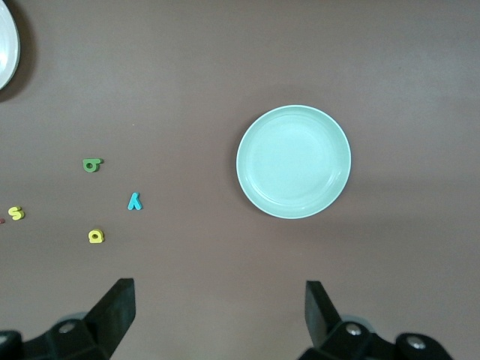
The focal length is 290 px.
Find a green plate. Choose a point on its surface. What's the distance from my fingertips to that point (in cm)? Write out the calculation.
Where the fingertips would meet: at (222, 286), depth ≈ 16.4 cm
Green plate: at (294, 157), depth ≈ 52.2 cm
Forward = object depth - fingertip depth = 52.2 - 16.4 = 35.8 cm
Right of the fingertips ≈ 10.5 cm
Down from the fingertips ≈ -10.3 cm
Straight-line distance = sqrt(forward^2 + right^2 + down^2) = sqrt(35.8^2 + 10.5^2 + (-10.3)^2) = 38.7 cm
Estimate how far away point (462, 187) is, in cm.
53.7
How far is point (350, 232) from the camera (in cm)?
55.6
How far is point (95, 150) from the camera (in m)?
0.52
